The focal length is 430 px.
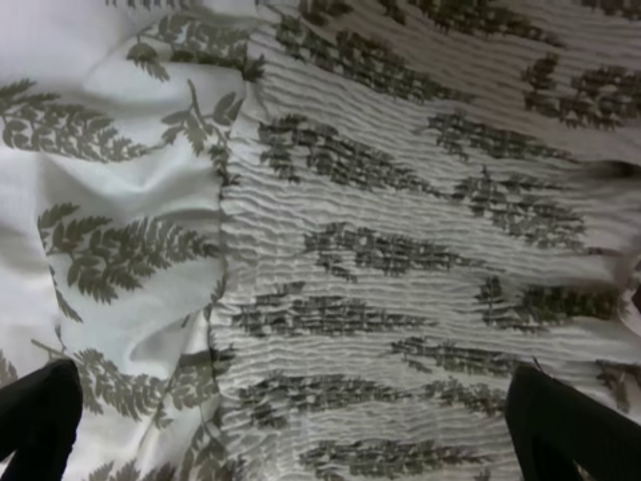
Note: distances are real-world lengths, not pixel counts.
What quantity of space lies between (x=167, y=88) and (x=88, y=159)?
0.149 ft

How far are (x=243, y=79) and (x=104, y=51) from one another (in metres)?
0.06

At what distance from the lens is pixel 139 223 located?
0.18 metres

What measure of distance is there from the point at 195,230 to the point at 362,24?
0.362 ft

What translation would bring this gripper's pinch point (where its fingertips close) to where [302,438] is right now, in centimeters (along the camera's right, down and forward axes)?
(-0.3, 6.5, 12.2)

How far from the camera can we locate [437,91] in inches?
7.45

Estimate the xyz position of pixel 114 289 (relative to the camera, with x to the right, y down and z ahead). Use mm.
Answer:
(-84, 20, 172)

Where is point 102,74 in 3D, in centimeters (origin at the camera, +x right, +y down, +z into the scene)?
(-9.2, -7.0, 17.5)

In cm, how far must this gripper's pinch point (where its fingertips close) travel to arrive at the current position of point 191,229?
10.3

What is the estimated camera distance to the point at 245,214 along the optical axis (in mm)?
186

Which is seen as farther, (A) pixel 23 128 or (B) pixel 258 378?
(B) pixel 258 378

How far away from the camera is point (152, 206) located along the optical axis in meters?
0.19

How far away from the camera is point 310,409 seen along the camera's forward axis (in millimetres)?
215

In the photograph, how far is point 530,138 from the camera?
193mm

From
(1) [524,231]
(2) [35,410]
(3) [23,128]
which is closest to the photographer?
(2) [35,410]

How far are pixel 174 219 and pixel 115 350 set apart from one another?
0.06m

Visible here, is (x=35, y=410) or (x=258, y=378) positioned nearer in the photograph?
(x=35, y=410)

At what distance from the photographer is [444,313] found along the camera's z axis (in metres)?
0.21

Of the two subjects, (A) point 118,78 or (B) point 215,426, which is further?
(B) point 215,426

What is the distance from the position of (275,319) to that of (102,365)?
83mm

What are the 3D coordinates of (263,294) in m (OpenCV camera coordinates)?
(-0.026, 0.025, 0.196)

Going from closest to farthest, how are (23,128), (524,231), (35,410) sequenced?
(35,410)
(23,128)
(524,231)

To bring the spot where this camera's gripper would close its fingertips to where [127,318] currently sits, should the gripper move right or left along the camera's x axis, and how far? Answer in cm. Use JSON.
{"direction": "left", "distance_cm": 7.2}

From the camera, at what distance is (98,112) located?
0.558 feet

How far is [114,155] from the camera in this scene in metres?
0.17

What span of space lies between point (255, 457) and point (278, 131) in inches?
6.06

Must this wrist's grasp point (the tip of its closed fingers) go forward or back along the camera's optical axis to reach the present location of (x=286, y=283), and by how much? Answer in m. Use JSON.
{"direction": "forward", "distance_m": 0.104}
